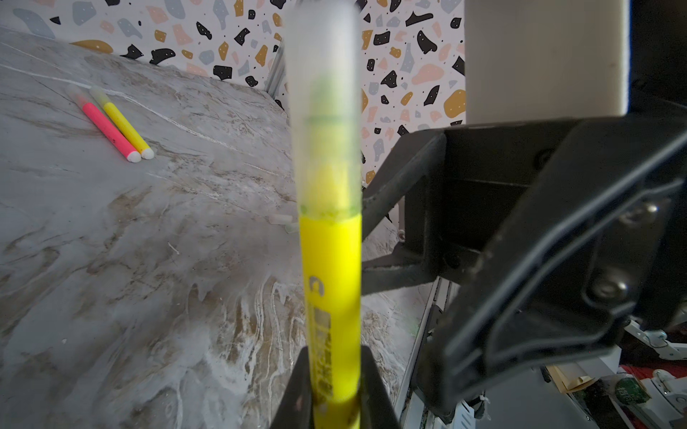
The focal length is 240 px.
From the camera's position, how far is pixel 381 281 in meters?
0.10

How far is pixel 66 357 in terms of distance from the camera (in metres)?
0.18

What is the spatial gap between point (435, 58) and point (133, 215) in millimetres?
666

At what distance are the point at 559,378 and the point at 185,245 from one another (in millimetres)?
866

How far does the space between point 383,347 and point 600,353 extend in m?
0.31

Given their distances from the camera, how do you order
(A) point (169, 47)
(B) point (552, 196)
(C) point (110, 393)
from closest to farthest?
(B) point (552, 196) → (C) point (110, 393) → (A) point (169, 47)

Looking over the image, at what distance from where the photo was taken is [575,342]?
0.07 m

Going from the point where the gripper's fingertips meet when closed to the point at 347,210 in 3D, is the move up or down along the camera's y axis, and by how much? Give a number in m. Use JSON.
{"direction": "up", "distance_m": 0.054}

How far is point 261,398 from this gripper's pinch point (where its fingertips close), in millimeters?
188

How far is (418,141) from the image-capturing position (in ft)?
0.34

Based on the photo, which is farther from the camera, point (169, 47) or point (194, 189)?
point (169, 47)

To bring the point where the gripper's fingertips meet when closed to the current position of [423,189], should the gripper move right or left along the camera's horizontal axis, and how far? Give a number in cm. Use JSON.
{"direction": "right", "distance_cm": 3.8}

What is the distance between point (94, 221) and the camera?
0.25 m

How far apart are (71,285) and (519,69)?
0.33 meters

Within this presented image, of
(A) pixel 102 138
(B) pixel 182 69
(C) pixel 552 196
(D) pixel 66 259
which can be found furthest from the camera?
(B) pixel 182 69

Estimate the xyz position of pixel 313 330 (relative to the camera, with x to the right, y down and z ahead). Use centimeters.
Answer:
(-0.7, 2.5, 6.2)

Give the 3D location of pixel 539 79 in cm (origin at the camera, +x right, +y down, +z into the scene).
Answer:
(7.2, -4.9, 8.7)

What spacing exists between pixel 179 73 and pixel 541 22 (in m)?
0.66

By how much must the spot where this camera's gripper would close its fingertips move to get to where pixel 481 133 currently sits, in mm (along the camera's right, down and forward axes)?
(56, -85, 1)

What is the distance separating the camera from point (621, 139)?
2.48 inches

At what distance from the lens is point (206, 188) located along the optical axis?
0.36 m

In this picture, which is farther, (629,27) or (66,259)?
(66,259)

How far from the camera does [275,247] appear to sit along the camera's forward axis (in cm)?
36.4

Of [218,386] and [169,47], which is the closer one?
[218,386]

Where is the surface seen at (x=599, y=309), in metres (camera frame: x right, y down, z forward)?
(0.080, 0.024, 0.074)

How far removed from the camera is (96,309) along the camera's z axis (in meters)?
0.20

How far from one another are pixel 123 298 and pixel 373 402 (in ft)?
0.85
